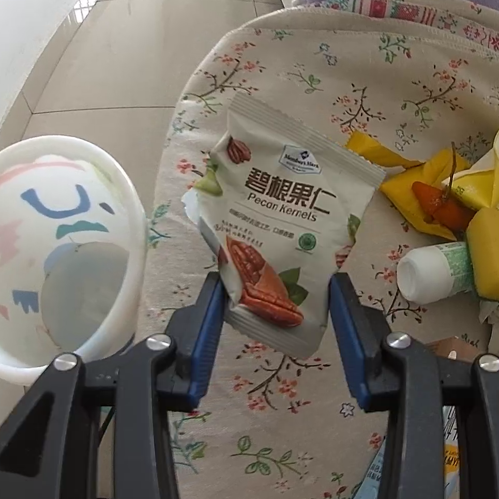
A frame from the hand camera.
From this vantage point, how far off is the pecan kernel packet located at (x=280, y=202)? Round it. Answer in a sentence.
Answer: I'd estimate 12 cm.
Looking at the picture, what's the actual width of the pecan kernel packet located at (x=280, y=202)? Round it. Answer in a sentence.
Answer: I'd say 6 cm.
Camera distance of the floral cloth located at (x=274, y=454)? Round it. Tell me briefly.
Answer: Close to 14 cm.
